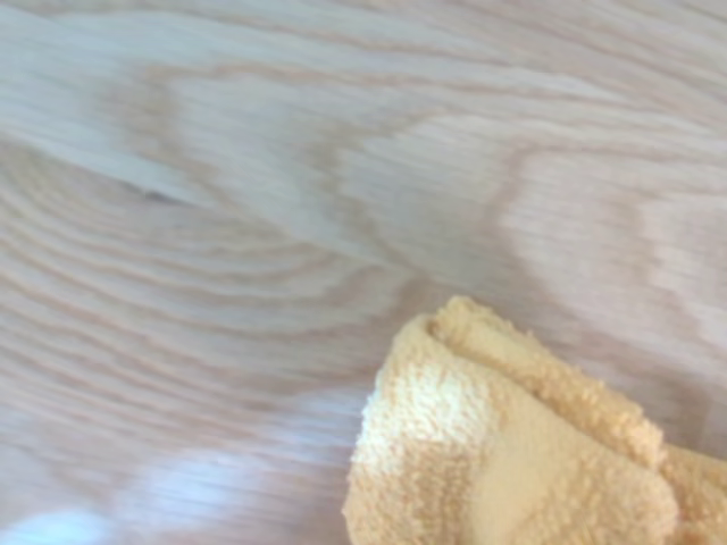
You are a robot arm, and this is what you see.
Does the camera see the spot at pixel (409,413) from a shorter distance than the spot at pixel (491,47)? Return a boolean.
True
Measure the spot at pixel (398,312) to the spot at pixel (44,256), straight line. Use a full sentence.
Measured in 3D, the distance from the spot at pixel (398,312) to the spot at pixel (44,256) is 77 mm.
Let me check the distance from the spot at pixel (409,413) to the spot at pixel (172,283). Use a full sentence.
The straight-line distance between the spot at pixel (409,413) and the spot at pixel (172,283) is 59 mm.
